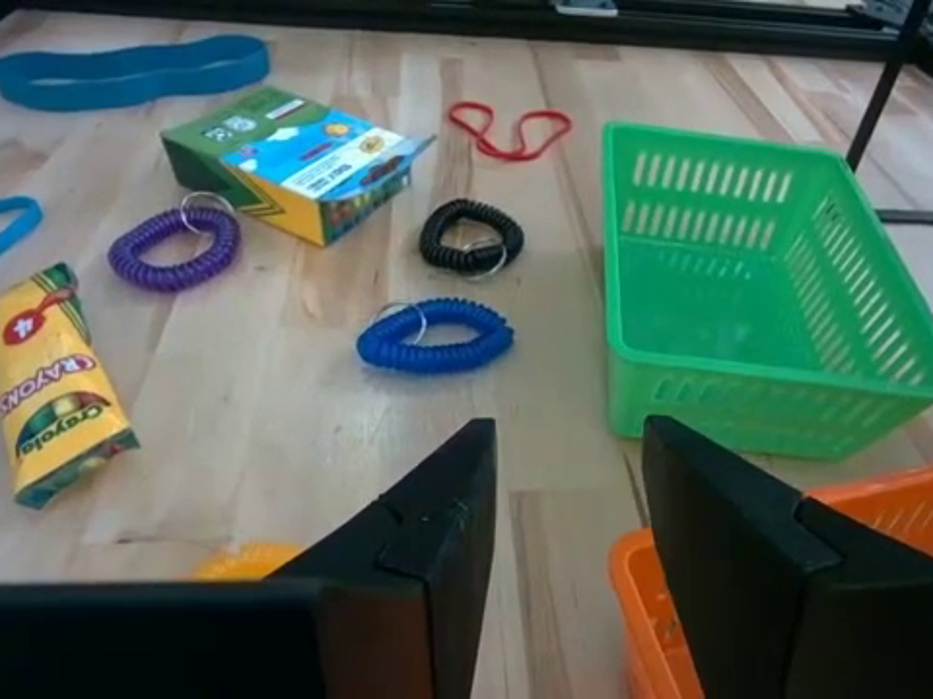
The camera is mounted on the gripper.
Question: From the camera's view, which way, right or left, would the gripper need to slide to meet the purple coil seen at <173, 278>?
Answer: Left

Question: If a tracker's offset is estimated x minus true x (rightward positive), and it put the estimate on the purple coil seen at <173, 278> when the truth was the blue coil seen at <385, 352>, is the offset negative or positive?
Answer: Negative

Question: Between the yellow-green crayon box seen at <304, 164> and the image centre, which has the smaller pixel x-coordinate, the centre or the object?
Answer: The object

